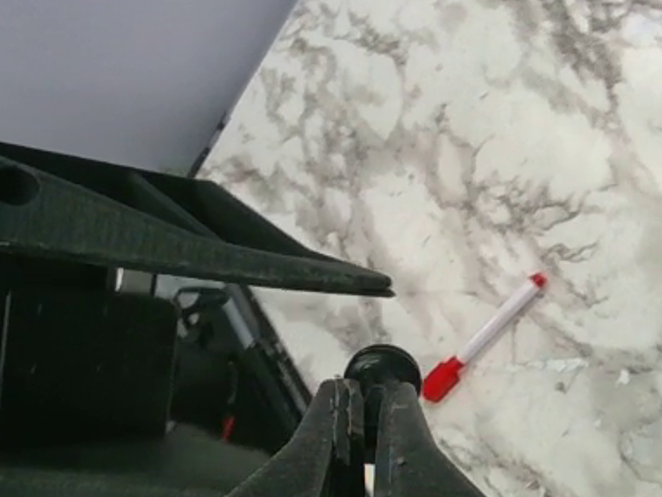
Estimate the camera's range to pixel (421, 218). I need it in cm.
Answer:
51.8 centimeters.
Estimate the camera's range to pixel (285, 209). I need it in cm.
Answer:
64.2 centimeters.
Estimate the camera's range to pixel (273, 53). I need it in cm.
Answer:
72.3 centimeters.
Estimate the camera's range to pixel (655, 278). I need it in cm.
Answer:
37.5 centimeters.
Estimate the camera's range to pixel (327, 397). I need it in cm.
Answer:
13.2 centimeters.
